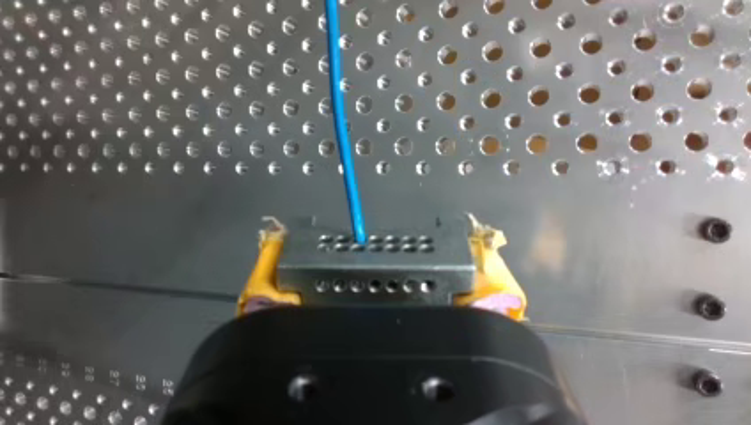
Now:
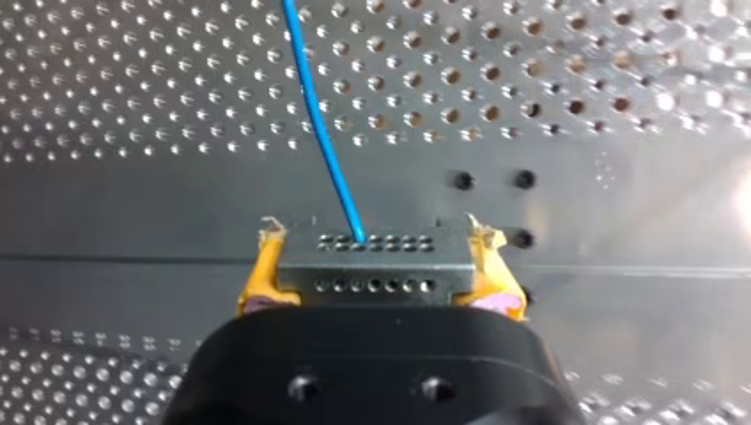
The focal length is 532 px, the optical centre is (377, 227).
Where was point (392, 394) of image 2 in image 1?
on the gripper
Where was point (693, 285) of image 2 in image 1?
out of view
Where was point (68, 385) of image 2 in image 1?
out of view
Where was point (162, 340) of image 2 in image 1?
hidden
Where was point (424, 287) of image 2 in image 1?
moved
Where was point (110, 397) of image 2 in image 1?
out of view
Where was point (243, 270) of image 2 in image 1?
hidden
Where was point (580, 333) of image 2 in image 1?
out of view
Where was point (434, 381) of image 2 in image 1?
on the gripper
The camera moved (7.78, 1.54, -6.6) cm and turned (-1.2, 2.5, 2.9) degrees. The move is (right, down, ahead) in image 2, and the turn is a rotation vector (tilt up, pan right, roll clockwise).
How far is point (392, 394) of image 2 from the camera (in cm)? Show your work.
Match in image 1: it moves with the camera, so can't triangulate
Estimated depth: about 7.3 cm
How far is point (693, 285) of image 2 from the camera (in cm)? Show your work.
Match in image 1: out of view, so can't triangulate
Estimated depth: about 26.8 cm
